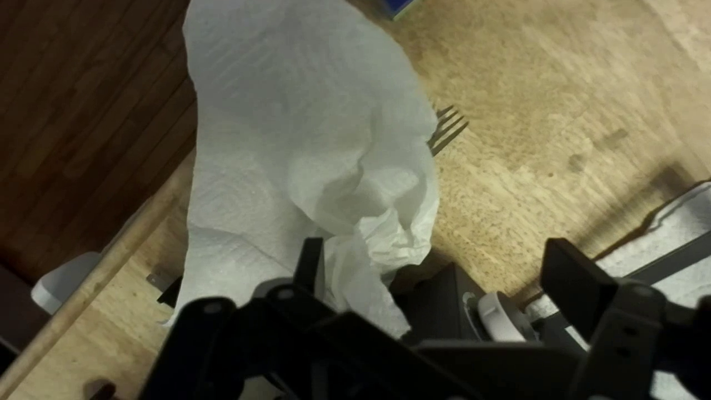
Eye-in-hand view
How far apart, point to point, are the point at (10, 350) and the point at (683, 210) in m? 1.584 m
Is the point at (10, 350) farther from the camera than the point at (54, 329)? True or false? True.
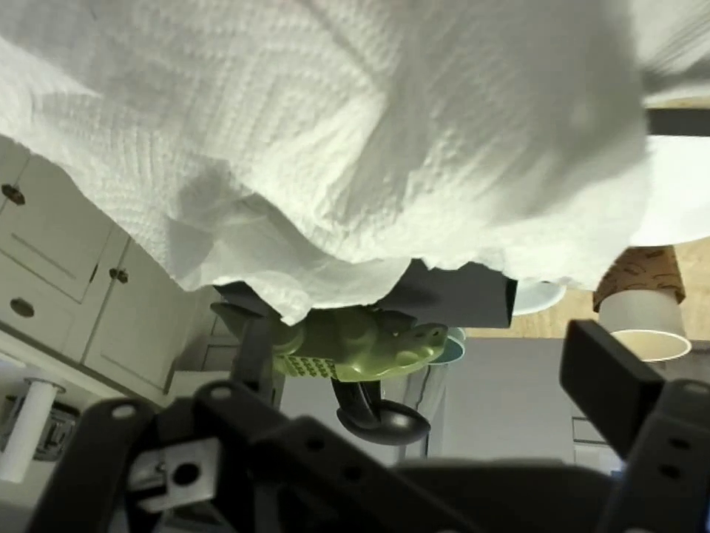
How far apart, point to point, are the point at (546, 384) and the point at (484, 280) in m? 1.445 m
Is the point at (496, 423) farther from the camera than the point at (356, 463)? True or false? True.
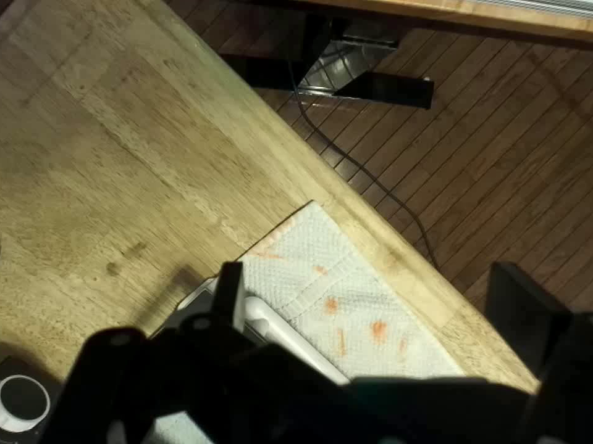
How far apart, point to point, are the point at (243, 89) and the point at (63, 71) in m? 0.147 m
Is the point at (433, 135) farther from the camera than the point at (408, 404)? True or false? True.
